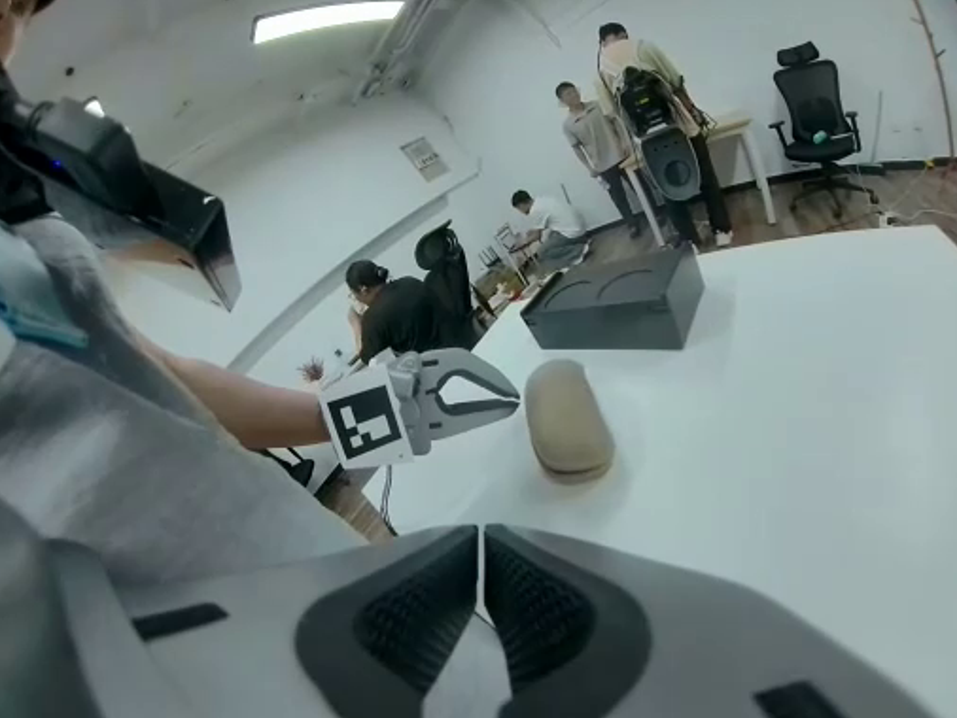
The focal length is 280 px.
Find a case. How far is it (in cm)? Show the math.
Location: (572, 412)
Opposite edges: (529, 437), (599, 407)
Apparent size = √((599 - 529)² + (437 - 407)²) = 76 px
Real size ≈ 7.4 cm
Depth = focal length × real size / apparent size = 280 × 7.4 / 76 = 27.3 cm
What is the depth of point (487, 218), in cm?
309.0
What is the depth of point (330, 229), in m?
2.18
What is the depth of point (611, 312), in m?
0.32
